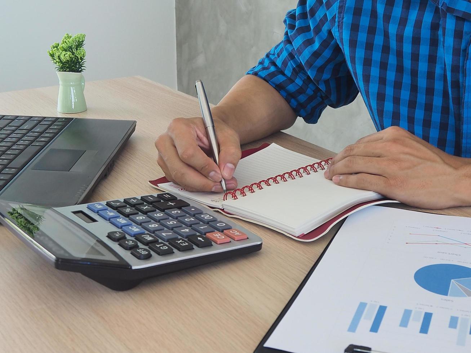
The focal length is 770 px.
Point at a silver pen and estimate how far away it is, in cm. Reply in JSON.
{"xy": [208, 124], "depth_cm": 90.9}
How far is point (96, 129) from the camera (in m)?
1.025
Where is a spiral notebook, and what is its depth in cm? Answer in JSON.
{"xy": [282, 194], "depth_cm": 83.8}
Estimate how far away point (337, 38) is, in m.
1.075
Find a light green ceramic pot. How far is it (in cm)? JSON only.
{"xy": [71, 93], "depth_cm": 115.8}
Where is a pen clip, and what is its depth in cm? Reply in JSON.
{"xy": [204, 104], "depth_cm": 92.1}
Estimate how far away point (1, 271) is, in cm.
71.4
